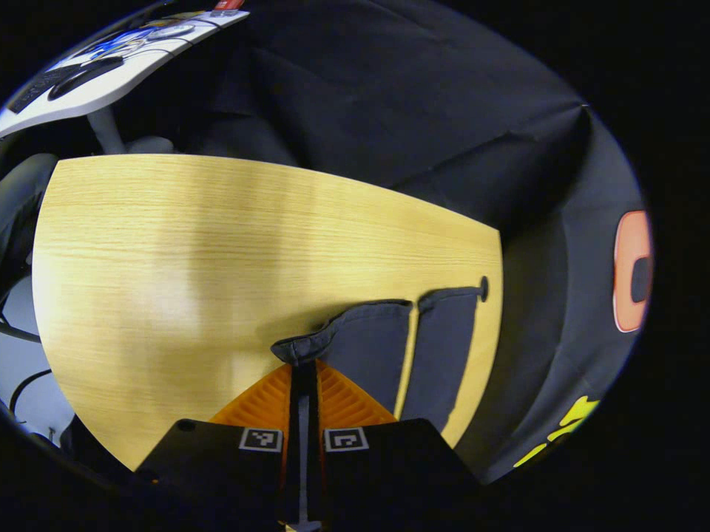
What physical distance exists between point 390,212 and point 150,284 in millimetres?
261

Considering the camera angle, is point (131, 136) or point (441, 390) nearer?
point (441, 390)

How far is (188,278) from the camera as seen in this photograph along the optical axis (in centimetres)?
14.4

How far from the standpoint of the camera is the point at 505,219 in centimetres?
52.7

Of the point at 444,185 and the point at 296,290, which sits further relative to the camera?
the point at 444,185

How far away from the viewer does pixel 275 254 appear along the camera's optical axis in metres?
0.189

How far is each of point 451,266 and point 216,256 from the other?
321mm

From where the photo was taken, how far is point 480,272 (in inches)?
16.58

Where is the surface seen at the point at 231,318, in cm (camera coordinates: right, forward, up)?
(-9.4, 16.2, -4.7)

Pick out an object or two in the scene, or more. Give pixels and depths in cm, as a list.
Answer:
- jeans (421, 355): 29.2 cm
- table (169, 258): 13.6 cm

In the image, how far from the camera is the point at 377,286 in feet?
0.831

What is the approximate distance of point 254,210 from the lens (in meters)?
0.180

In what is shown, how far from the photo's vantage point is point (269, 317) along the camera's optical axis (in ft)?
0.593

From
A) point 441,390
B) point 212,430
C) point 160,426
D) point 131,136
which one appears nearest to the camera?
point 212,430

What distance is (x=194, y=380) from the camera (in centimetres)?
13.5

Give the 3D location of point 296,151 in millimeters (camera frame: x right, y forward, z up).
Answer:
(-179, 692, 441)

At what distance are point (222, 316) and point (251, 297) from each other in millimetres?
29
